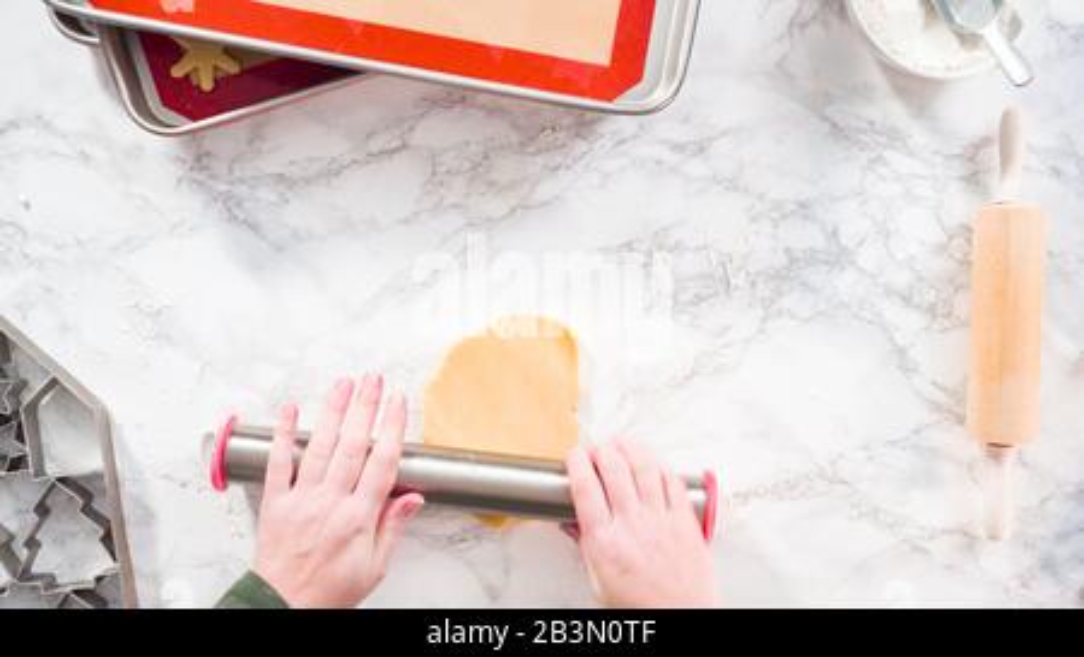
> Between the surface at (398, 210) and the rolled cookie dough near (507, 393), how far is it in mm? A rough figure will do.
172 millimetres
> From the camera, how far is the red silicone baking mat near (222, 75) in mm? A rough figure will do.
1139 millimetres
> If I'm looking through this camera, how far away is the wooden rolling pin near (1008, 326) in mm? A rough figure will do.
1116 millimetres
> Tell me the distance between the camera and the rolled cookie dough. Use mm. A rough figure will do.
1172 millimetres
